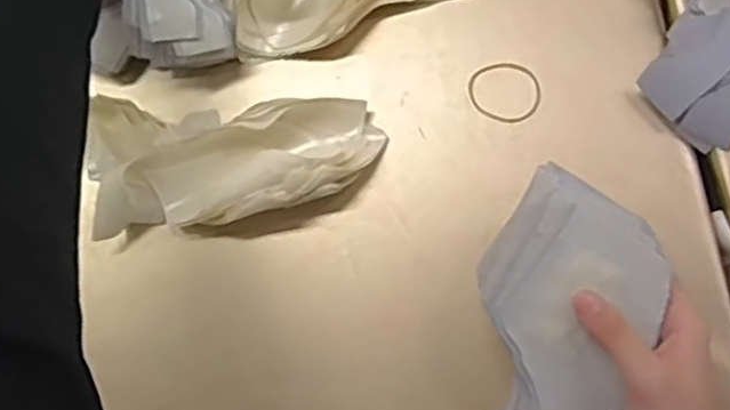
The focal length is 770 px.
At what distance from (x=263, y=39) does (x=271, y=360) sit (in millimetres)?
209

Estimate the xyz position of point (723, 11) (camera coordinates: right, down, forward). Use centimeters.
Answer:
(21.9, -11.8, 44.7)

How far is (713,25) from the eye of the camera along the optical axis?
449mm

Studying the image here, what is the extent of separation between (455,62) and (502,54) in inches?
1.27

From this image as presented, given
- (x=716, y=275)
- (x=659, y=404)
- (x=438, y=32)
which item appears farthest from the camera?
(x=438, y=32)

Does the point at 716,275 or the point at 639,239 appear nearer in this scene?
the point at 639,239

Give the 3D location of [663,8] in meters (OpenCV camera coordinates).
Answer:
(0.203, -0.134, 0.501)

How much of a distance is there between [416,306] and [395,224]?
0.053 metres

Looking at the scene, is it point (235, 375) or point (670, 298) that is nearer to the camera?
point (670, 298)

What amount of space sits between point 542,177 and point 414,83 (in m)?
0.127

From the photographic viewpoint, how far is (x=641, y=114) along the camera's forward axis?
483 mm

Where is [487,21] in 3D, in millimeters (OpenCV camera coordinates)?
(84, -126, 513)

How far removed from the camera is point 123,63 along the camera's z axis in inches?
20.65

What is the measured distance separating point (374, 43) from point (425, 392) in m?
0.229

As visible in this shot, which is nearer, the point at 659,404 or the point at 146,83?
the point at 659,404

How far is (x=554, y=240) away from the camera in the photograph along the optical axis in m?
0.405

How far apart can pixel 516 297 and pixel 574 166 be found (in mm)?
117

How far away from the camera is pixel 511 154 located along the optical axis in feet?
1.617

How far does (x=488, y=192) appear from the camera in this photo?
488 millimetres

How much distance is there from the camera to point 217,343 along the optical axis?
496 millimetres

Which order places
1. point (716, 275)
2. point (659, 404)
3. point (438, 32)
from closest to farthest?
point (659, 404)
point (716, 275)
point (438, 32)

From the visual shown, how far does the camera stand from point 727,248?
46.6 cm

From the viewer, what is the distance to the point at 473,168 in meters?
0.494
